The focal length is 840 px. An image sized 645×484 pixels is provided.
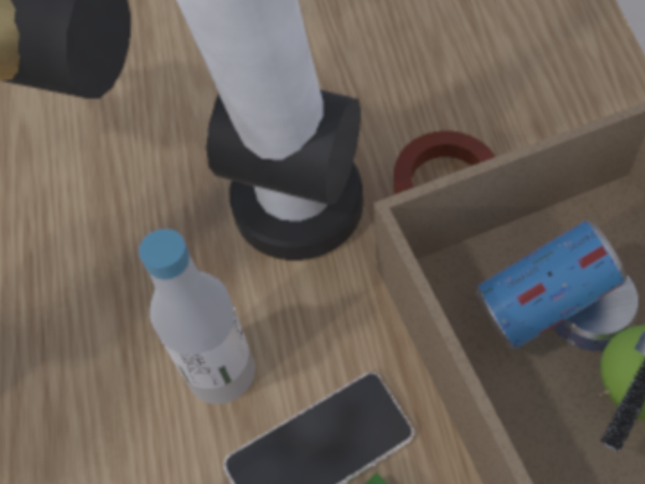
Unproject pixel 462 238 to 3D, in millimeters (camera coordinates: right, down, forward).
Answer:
(140, -3, 832)

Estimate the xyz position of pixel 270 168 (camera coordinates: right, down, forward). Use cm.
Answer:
(-4.3, -6.3, 73.8)

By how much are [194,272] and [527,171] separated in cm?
32.7

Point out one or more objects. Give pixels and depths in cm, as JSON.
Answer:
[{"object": "bottle", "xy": [196, 321], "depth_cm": 64.7}, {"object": "bolt", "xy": [640, 385], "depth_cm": 65.4}]

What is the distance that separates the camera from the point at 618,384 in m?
0.69

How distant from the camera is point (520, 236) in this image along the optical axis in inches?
32.91

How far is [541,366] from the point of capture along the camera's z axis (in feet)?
2.52

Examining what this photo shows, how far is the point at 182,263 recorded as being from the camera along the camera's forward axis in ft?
1.95

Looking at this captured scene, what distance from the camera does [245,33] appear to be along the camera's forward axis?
0.56m

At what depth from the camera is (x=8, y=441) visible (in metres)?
0.78

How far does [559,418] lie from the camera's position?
29.20 inches

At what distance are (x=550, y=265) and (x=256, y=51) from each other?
309 mm

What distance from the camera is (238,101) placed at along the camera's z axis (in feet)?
2.12
